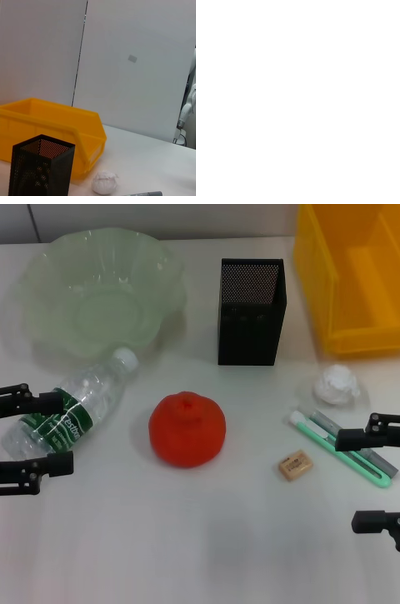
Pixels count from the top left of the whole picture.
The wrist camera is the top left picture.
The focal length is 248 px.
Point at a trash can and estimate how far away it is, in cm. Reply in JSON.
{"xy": [49, 126], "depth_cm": 50.2}
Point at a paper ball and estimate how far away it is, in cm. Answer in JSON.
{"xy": [105, 181], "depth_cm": 48.4}
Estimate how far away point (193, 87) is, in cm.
241.2
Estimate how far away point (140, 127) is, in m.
0.917
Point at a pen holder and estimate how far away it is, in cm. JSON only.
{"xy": [41, 167], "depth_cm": 37.4}
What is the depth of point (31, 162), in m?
0.378
